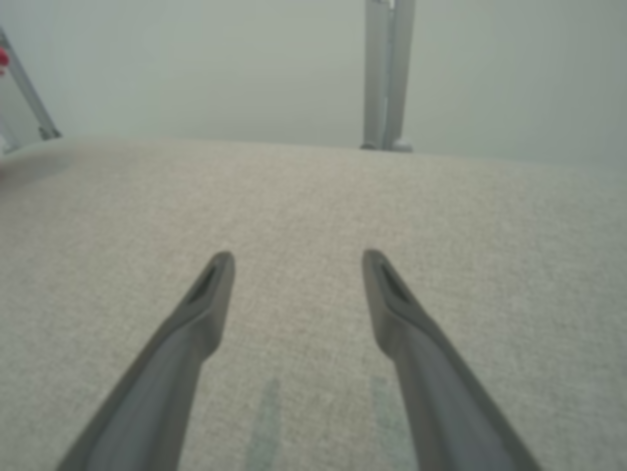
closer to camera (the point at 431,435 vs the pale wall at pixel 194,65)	The point at 431,435.
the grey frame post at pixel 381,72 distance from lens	531 mm.
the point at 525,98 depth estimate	488 mm.
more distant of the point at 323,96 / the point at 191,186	The point at 323,96.
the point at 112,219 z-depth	253 mm.
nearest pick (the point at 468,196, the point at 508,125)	The point at 468,196.
